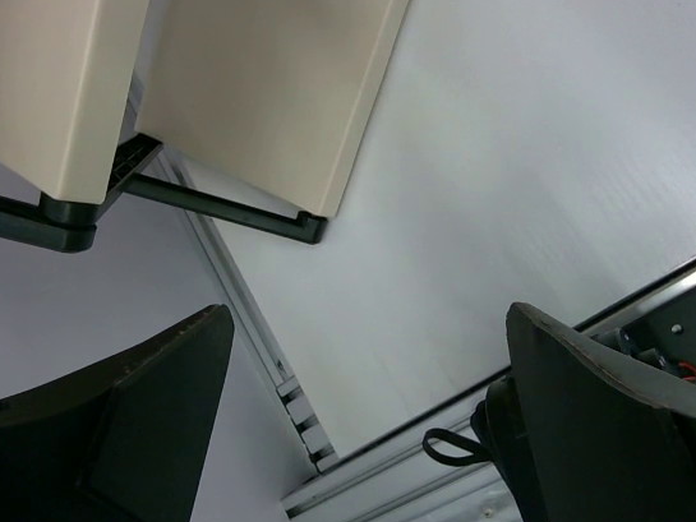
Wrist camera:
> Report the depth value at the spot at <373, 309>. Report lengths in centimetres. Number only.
40.4
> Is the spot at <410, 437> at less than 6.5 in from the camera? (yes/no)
no
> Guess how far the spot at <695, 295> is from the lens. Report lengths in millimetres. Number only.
286
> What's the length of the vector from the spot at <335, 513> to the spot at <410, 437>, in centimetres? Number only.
10.8
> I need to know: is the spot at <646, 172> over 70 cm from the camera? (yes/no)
no
